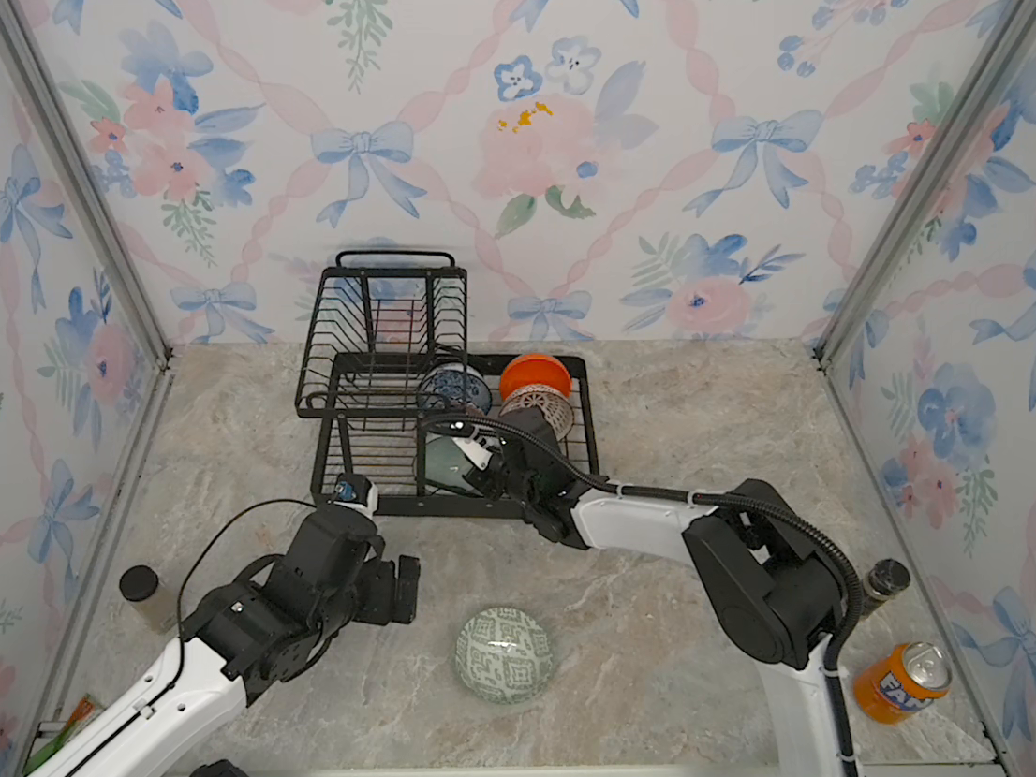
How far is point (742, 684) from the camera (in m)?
0.872
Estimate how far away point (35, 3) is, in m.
0.831
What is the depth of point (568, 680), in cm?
87.4
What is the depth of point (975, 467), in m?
0.923
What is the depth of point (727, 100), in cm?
93.8
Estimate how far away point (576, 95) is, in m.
0.931
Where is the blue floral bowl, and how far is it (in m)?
(447, 382), 1.105 m
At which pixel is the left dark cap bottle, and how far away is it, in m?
(137, 582), 0.843 m
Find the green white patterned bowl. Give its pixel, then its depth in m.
(503, 655), 0.879 m
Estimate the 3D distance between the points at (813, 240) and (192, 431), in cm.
103.0
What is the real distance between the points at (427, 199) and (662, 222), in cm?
36.3
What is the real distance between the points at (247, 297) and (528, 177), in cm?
50.8
